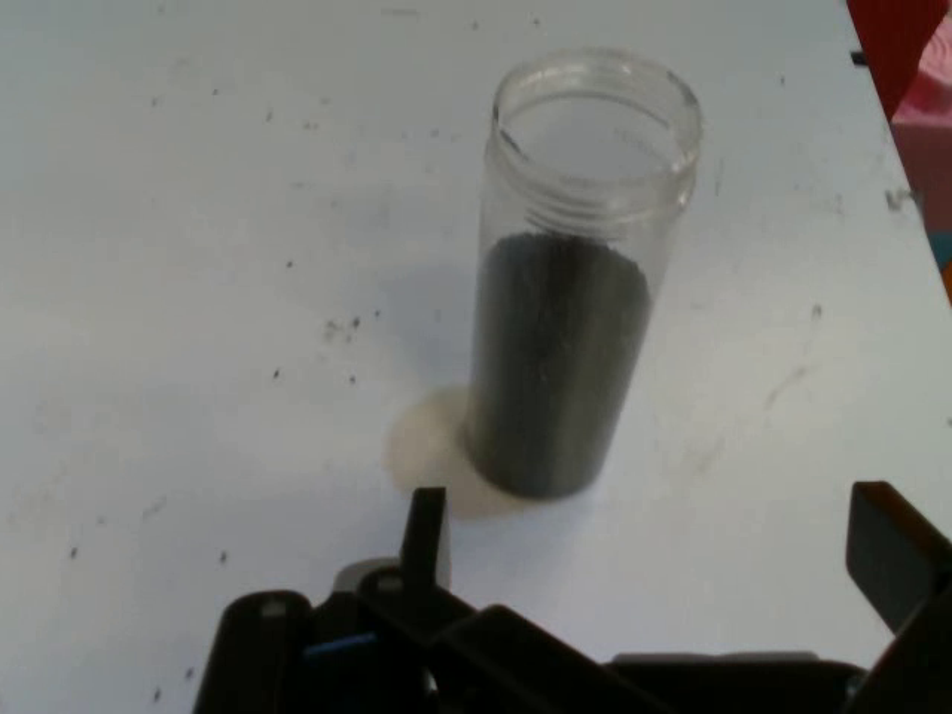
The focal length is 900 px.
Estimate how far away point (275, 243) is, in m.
0.48
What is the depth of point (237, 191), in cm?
49.9
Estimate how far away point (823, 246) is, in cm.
48.3
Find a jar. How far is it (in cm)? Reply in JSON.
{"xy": [592, 145], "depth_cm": 29.1}
